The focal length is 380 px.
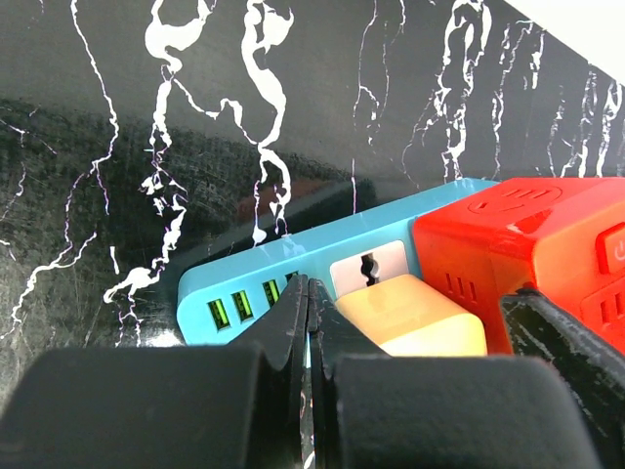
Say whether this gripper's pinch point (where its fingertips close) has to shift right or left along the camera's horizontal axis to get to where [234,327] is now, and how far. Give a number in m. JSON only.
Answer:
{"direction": "left", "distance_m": 0.030}

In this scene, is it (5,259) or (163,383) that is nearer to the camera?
(163,383)

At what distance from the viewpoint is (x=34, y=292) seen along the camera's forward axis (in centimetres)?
14.1

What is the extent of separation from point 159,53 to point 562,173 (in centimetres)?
32.5

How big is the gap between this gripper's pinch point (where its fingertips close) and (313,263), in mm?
11

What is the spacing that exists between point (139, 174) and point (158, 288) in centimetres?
4.9

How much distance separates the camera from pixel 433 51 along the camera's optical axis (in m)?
0.229

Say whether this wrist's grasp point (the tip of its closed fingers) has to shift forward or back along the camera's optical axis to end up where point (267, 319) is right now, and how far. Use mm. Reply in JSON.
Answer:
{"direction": "back", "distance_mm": 51}

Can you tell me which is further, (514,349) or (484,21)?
(484,21)

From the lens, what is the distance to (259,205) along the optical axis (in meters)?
0.183

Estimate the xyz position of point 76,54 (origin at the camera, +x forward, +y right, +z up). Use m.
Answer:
(0.139, -0.087, 0.068)

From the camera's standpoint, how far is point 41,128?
0.136 meters

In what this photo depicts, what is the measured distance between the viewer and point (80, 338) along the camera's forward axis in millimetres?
151

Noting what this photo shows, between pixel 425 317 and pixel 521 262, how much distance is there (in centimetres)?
3.7

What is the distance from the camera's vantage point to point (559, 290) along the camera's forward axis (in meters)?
0.106

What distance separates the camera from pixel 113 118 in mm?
147

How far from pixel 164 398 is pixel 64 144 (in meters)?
0.144

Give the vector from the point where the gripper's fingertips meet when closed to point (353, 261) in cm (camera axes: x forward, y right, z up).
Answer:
(1.0, 1.8, 1.0)

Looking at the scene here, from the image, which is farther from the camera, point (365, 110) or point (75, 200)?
point (365, 110)

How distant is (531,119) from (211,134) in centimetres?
25.0

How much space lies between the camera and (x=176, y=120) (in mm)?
159

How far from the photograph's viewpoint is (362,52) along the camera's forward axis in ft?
0.666

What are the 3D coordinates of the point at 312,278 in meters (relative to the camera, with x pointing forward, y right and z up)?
(0.149, 0.000, -0.016)

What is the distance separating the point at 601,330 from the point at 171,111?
172mm

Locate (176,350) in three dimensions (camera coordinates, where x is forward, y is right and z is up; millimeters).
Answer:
(34, -12, -10)

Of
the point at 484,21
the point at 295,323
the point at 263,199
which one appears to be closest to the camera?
the point at 295,323

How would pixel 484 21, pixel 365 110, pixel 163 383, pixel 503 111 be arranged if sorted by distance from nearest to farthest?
pixel 163 383 < pixel 365 110 < pixel 484 21 < pixel 503 111
